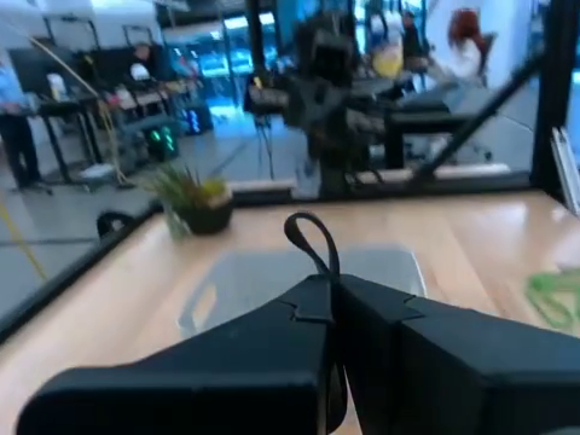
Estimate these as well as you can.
pixel (69, 29) camera depth: 14.3 ft
pixel (100, 150) range from camera: 14.3 ft
pixel (65, 61) camera distance: 13.0 ft
closer: pixel (21, 22) or pixel (506, 277): pixel (506, 277)
depth reading for pixel (173, 126): 15.6 ft
range to pixel (151, 146): 15.4 ft
distance from pixel (151, 146) to pixel (506, 277): 15.5 ft
